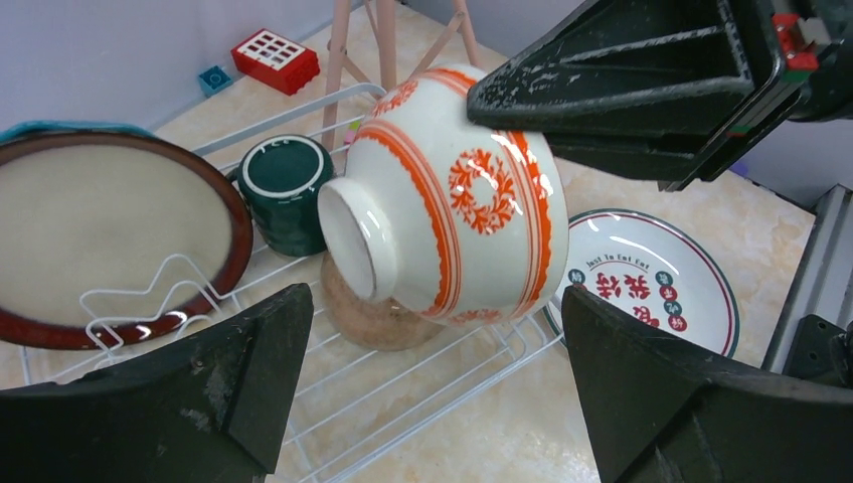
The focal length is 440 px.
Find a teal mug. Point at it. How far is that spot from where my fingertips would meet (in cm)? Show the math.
Where the fingertips would meet: pixel (433, 298), depth ~ 14.9 cm
Teal mug: pixel (282, 190), depth ~ 36.2 cm
Ahead = object depth - fingertip depth = 36.2 - 14.9 = 21.3 cm
Right of the fingertips ~ -12.6 cm
Down from the fingertips ~ -6.2 cm
Total distance = sqrt(ahead**2 + right**2 + down**2) = sqrt(21.3**2 + (-12.6)**2 + (-6.2)**2) = 25.5 cm
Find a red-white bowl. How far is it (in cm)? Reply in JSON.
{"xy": [453, 200], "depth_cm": 14.2}
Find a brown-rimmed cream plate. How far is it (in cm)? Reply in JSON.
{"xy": [110, 231], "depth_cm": 32.4}
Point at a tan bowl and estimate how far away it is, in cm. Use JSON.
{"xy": [376, 323], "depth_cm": 35.2}
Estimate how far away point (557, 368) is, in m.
0.408
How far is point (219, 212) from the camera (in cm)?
36.0
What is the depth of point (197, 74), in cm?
58.1
